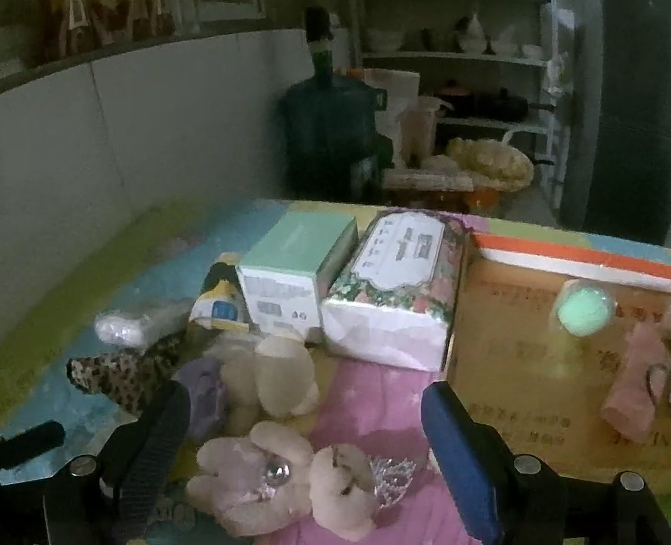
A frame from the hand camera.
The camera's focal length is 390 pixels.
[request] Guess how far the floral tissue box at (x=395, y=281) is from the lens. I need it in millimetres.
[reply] 255 mm
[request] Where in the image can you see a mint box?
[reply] (x=295, y=263)
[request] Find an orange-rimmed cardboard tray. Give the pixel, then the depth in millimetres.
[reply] (x=599, y=266), 313 mm
